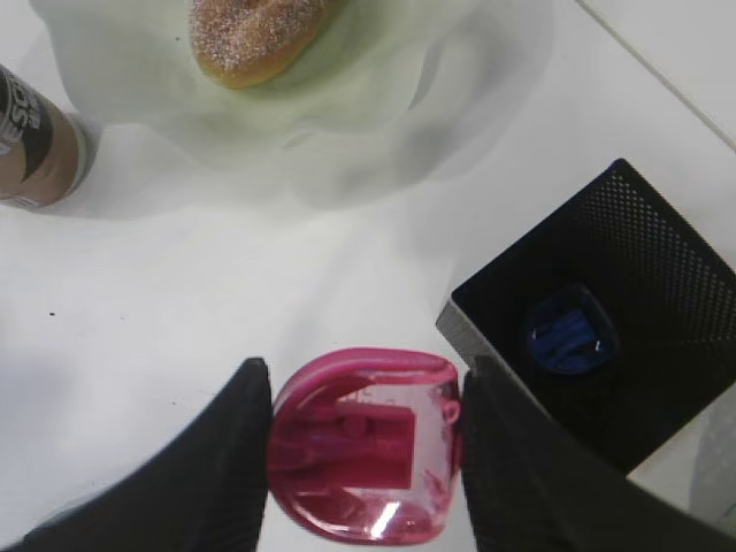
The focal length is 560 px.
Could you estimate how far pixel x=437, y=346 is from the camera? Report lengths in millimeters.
277 mm or so.

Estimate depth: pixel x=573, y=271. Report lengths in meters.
0.26 m.

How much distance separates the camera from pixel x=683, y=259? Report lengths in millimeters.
Maybe 184 mm.

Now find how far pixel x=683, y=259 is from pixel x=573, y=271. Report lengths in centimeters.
Close to 8 cm.

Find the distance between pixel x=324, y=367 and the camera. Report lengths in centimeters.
It's 11 cm away.

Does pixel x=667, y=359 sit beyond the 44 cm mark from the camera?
no

